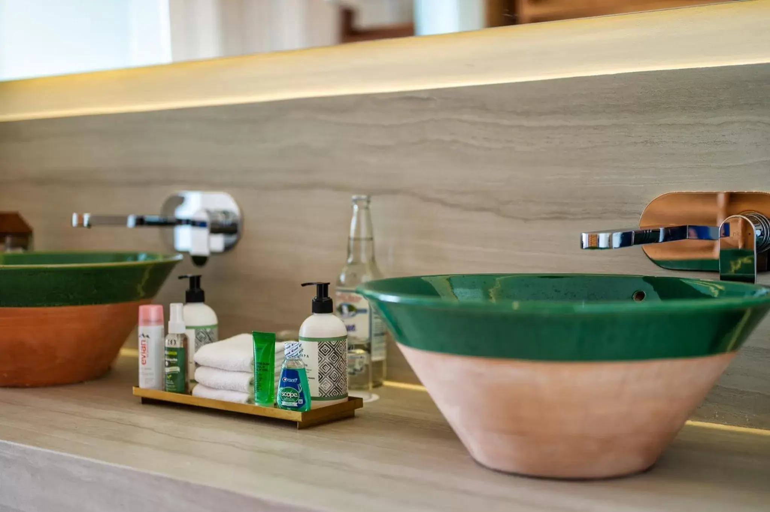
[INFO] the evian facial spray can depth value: 200 cm
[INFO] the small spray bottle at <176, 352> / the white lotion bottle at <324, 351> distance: 27 cm
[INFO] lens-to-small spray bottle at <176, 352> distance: 197 cm
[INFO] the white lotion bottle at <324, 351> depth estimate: 185 cm
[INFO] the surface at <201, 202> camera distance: 239 cm
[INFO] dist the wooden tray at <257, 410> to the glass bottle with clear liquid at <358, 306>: 30 cm
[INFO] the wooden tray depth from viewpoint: 185 cm
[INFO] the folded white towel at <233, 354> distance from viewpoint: 192 cm
